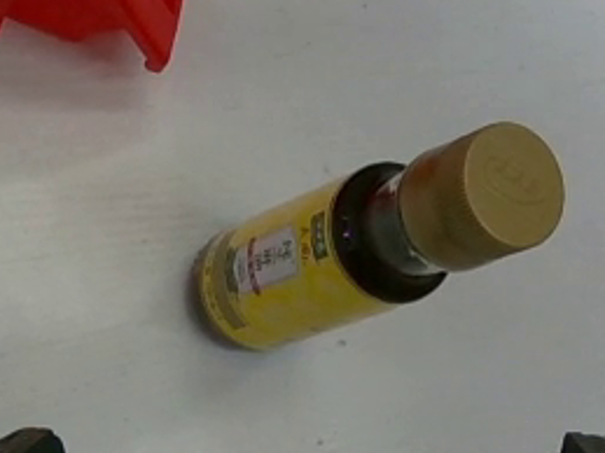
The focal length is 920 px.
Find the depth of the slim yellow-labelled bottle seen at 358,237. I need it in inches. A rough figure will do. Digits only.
9
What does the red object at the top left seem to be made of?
Shiny red plastic
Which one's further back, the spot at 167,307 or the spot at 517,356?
spot at 517,356
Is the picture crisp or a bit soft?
The picture is a bit soft and grainy, so the small print is hard to read.
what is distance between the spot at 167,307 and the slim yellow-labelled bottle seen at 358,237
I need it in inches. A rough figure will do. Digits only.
4
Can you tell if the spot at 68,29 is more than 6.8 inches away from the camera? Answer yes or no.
yes
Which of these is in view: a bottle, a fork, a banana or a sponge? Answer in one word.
Bottle
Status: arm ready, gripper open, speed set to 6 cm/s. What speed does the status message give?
The speed is set to 6 cm/s.
